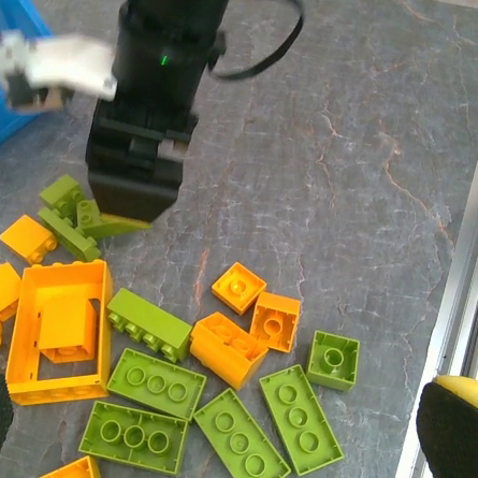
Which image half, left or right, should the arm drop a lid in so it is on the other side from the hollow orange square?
right

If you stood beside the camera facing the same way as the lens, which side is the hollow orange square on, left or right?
left

